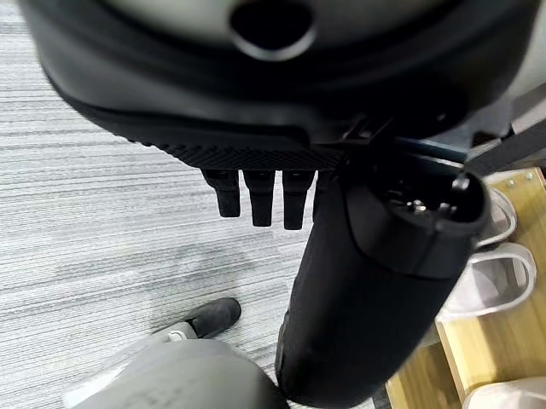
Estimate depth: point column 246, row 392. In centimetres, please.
9.7 cm.

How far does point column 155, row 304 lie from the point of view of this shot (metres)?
0.529 m.

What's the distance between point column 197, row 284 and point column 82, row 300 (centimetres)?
21.4 cm.

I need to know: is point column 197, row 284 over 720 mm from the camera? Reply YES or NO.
NO.

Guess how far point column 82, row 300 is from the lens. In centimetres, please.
50.4 cm.

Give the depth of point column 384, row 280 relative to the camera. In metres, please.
0.054 m.

